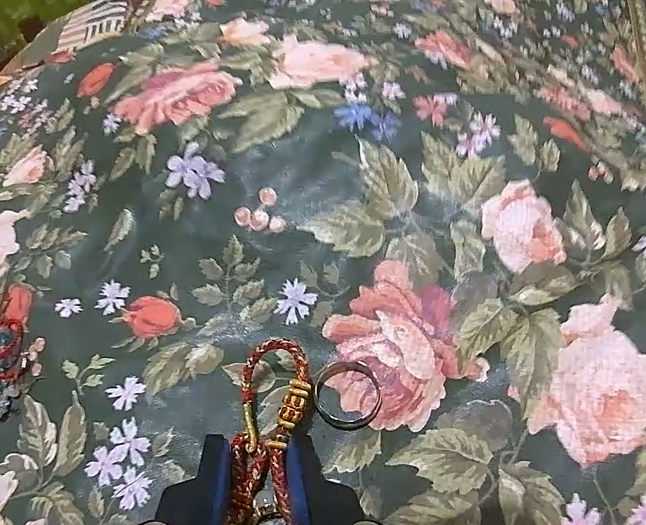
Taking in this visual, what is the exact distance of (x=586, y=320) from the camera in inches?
4.70

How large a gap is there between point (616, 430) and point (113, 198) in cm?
21.0

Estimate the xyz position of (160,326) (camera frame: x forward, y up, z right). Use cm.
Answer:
(15.2, -2.3, -6.0)

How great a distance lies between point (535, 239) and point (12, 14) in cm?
162.0

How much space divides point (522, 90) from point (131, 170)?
0.310m

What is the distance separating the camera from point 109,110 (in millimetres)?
204

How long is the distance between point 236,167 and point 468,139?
0.094 meters

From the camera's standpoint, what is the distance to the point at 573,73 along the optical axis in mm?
425

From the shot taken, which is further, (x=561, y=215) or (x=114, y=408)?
(x=561, y=215)

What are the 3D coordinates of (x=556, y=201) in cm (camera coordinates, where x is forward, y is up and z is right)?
(15.5, 2.8, 9.3)

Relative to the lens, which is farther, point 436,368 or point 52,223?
point 52,223

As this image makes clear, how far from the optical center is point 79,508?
10.5 cm

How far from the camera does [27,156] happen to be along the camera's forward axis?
0.221 m

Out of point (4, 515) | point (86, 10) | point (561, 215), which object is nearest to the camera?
point (4, 515)

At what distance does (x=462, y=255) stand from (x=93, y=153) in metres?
0.181

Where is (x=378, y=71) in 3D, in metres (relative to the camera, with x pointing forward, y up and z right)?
(0.211, 0.101, 0.032)

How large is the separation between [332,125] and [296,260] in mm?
59

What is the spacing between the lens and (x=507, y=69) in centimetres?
33.2

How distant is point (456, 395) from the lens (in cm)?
12.4

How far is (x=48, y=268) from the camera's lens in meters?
0.166

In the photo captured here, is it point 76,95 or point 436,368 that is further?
point 76,95

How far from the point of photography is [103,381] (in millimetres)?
133

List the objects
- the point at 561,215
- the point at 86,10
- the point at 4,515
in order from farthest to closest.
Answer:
1. the point at 86,10
2. the point at 561,215
3. the point at 4,515
